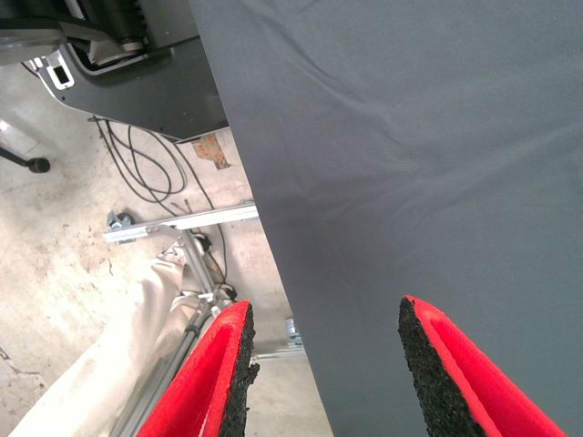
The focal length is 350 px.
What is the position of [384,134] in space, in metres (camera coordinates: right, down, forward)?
(0.073, -0.072, 0.281)

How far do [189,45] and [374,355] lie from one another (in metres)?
0.784

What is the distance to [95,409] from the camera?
0.841 m

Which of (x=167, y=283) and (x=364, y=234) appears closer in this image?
(x=364, y=234)

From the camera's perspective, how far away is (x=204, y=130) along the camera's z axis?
90.5cm

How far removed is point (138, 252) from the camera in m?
1.489

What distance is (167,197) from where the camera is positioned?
4.445 feet

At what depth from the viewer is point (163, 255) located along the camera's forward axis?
1.406 m

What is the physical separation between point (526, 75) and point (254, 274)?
1.316 metres

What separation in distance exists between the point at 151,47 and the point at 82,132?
63.9cm

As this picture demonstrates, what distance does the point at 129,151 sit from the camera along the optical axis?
128.4 centimetres

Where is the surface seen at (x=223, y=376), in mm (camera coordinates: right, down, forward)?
(-14, 30, 69)

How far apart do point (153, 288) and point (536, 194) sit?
4.046 ft

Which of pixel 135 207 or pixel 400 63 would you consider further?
pixel 135 207

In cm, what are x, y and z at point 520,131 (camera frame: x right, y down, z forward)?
(17.2, -7.1, 26.4)

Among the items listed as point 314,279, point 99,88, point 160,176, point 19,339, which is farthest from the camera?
point 19,339

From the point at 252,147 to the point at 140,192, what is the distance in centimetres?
119.7

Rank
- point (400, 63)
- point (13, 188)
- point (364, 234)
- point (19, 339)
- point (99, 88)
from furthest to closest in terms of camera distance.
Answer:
point (19, 339) → point (13, 188) → point (99, 88) → point (364, 234) → point (400, 63)

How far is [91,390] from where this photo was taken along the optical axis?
86.9cm

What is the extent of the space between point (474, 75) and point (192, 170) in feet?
3.812

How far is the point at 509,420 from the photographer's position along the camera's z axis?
62mm

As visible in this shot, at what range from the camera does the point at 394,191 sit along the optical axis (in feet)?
0.988

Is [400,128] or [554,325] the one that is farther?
[554,325]
